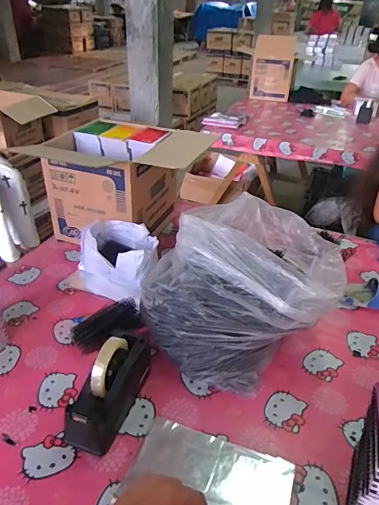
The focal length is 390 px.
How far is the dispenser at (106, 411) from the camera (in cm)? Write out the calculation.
Opposite edges: (137, 336), (76, 449)
Physical span ≈ 23.0 cm
Apparent span = √((137 − 76)² + (449 − 336)²) = 128 px
Distance from the camera = focal length × physical span ÷ apparent span = 390 × 23.0 ÷ 128 = 70.1 cm
